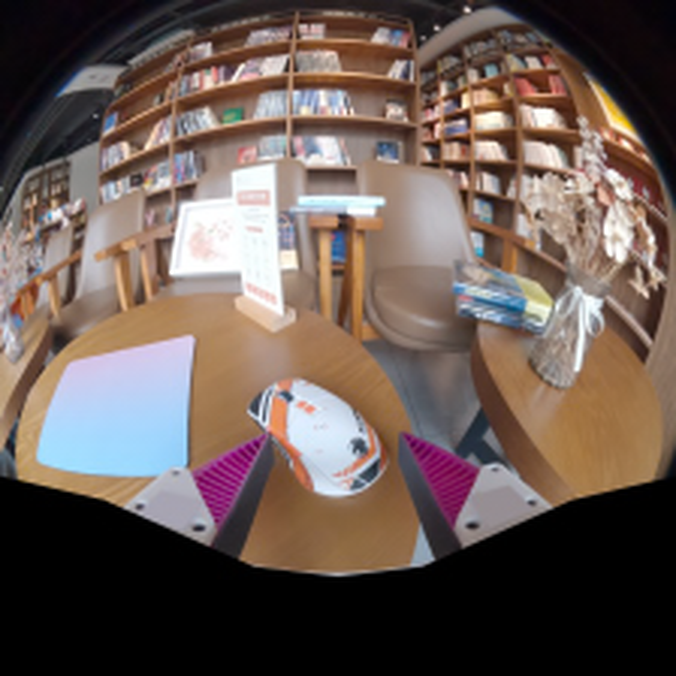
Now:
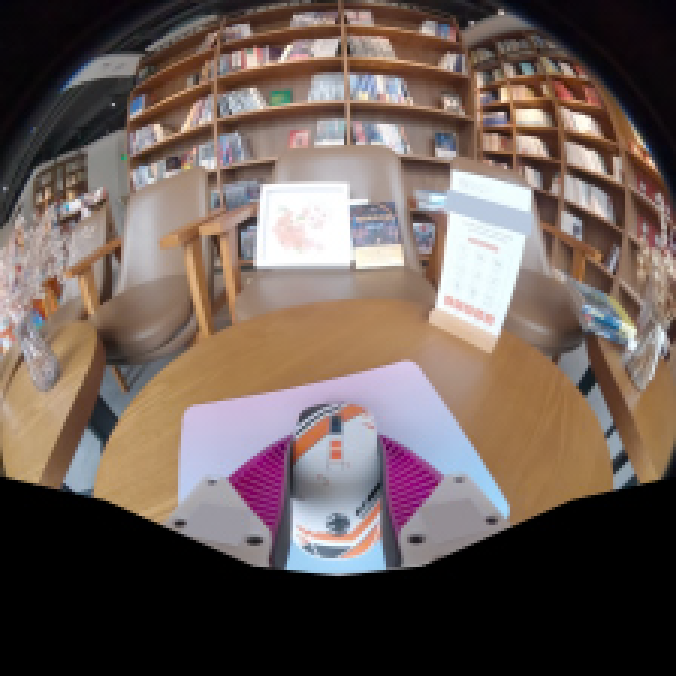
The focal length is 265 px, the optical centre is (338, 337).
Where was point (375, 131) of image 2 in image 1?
[315, 145]
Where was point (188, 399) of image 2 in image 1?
[73, 359]
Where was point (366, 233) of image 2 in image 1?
hidden
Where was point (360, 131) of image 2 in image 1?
[300, 146]
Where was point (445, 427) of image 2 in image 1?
[179, 383]
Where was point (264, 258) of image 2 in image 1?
[177, 267]
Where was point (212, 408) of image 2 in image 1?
[79, 363]
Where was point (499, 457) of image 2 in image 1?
[208, 417]
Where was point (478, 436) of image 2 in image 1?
[202, 396]
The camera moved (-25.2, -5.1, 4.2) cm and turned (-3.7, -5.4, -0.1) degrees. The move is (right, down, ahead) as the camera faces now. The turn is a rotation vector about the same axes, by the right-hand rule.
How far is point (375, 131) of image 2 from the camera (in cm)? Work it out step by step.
Match in image 1: (315, 145)
Lens distortion: too large to triangulate
Estimated depth ≈ 123.4 cm
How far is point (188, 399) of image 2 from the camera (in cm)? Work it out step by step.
Match in image 1: (73, 359)
Lens distortion: too large to triangulate
Estimated depth ≈ 25.6 cm
